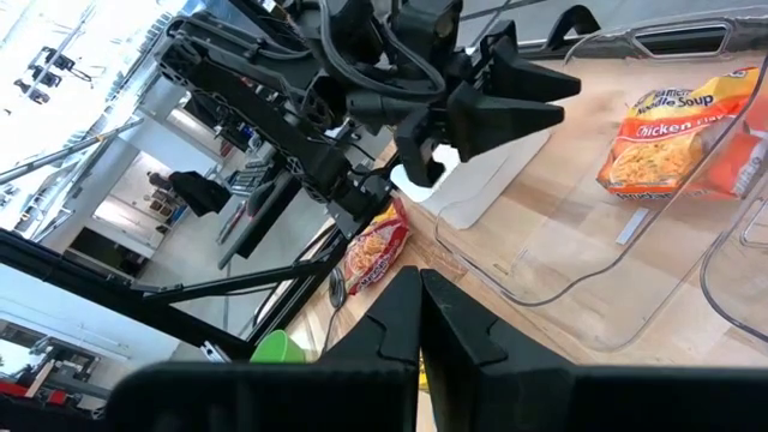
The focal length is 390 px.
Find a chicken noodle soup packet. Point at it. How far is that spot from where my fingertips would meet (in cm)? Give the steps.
Where the fingertips would meet: at (422, 285), depth ≈ 10.9 cm
Chicken noodle soup packet: at (375, 250), depth ≈ 58.0 cm
Ahead = object depth - fingertip depth = 58.0 - 10.9 = 47.1 cm
Right of the fingertips ≈ -2.5 cm
Down from the fingertips ≈ 2.8 cm
Distance = √(ahead² + right² + down²) = √(47.1² + (-2.5)² + 2.8²) = 47.2 cm
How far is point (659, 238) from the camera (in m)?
0.326
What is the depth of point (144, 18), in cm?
399.7
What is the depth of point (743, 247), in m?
0.279
